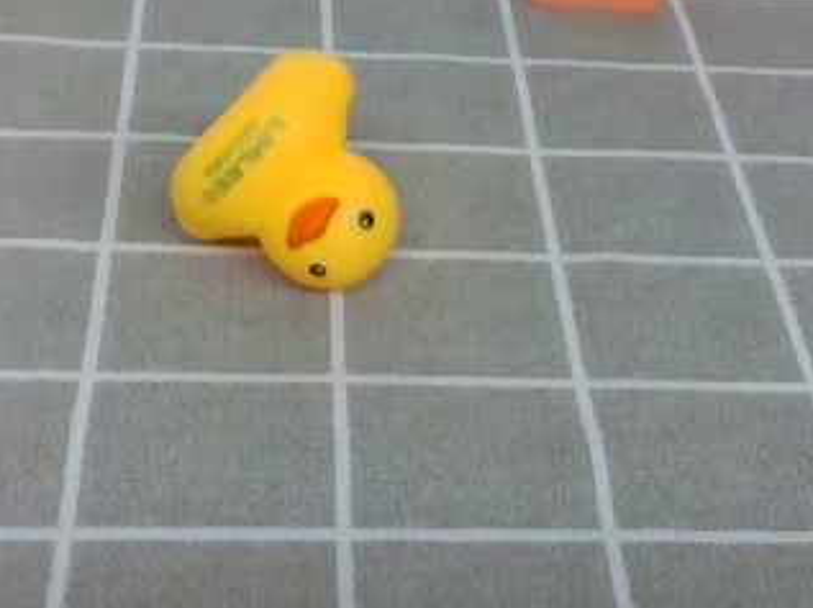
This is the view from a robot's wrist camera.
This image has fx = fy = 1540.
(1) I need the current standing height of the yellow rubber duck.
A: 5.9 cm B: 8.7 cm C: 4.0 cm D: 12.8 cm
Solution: C
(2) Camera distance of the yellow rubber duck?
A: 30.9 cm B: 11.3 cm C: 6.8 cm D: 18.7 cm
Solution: A
